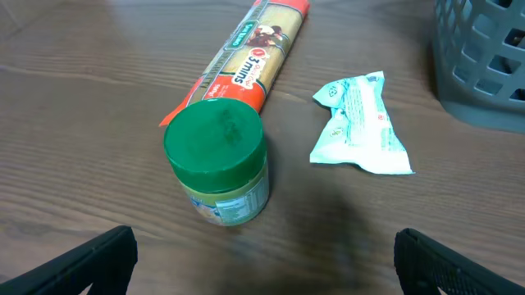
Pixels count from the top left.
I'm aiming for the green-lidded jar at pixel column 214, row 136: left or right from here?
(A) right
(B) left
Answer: B
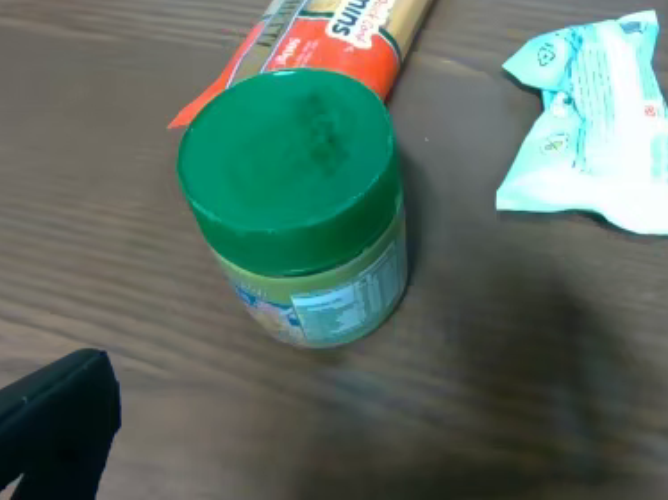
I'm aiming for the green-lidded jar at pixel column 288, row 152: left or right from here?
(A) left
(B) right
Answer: A
